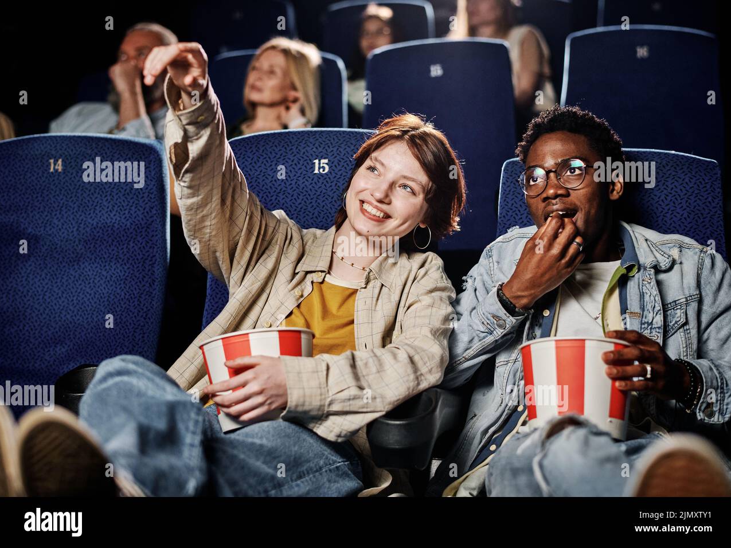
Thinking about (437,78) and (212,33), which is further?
(212,33)

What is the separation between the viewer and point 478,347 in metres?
1.33

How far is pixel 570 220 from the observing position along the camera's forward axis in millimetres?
1384

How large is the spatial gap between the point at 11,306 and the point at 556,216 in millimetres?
1133

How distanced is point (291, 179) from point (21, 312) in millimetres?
632

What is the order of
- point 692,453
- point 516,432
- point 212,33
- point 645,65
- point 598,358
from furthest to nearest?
point 212,33
point 645,65
point 516,432
point 598,358
point 692,453

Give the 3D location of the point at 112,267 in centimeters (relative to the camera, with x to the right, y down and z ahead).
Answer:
(-53, -1, 155)

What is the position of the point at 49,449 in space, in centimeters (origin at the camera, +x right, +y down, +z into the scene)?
(-39, 21, 90)

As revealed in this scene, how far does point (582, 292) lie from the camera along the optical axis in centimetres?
142

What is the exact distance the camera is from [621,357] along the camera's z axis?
3.56ft

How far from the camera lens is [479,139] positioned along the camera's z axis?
1.89 metres

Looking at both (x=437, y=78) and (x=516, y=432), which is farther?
(x=437, y=78)

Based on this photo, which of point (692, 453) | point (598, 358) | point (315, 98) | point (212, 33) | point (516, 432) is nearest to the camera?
point (692, 453)

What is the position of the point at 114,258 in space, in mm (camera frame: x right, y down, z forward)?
(-529, -32, 1549)

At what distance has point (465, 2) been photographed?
2.80 meters

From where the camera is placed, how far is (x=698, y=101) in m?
1.89

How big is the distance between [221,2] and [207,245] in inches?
78.3

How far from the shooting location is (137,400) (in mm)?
971

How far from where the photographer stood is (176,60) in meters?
1.21

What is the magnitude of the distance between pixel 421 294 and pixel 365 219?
182 mm

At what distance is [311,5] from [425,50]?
4.56 feet

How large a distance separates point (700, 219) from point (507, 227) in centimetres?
38

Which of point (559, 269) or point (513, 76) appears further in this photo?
point (513, 76)
